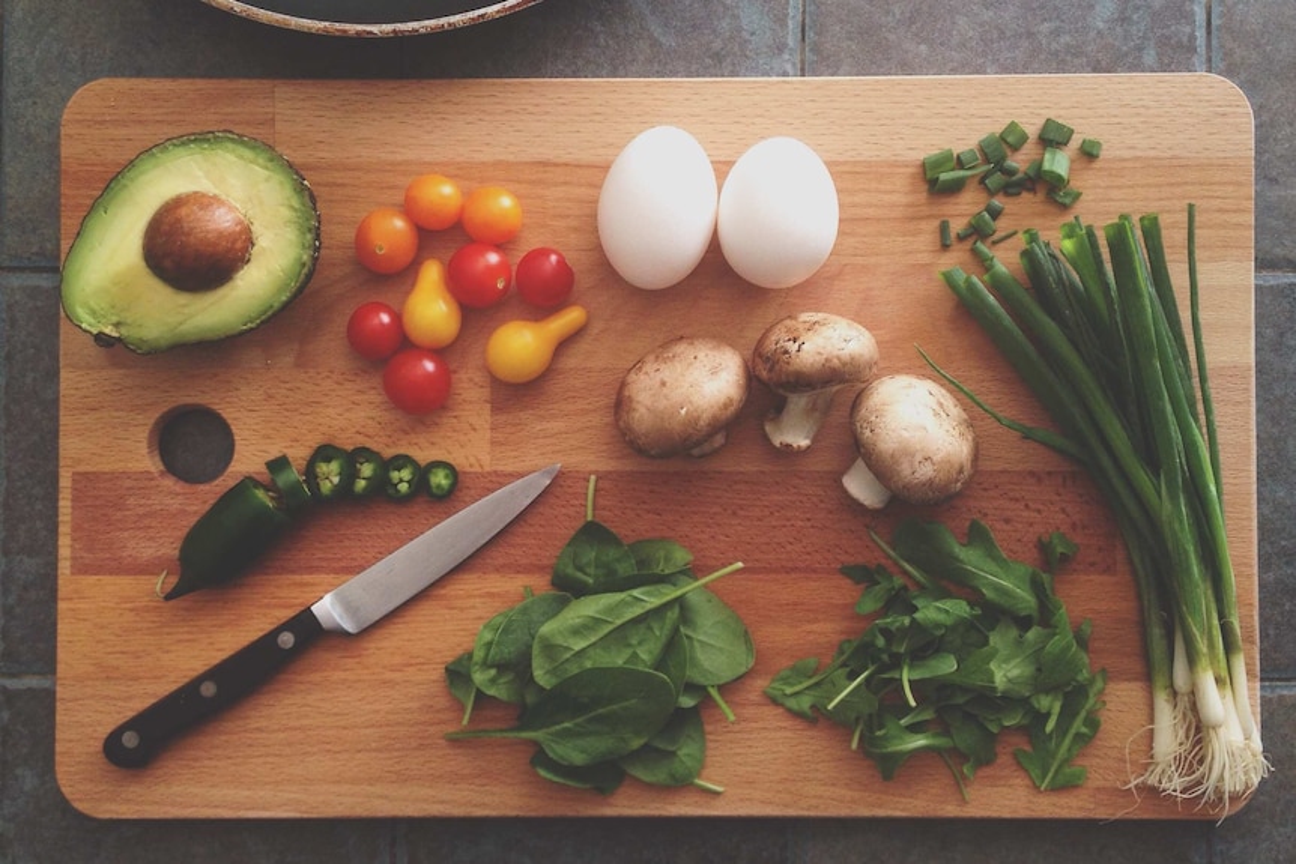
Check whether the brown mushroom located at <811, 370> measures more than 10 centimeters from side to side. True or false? false
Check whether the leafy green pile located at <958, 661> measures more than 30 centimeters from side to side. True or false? false
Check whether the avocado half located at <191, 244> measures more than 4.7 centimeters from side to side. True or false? true
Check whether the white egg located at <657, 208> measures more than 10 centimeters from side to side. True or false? false
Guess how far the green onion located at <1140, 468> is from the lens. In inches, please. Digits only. 21.1
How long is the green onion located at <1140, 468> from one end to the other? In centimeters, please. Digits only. 21.7
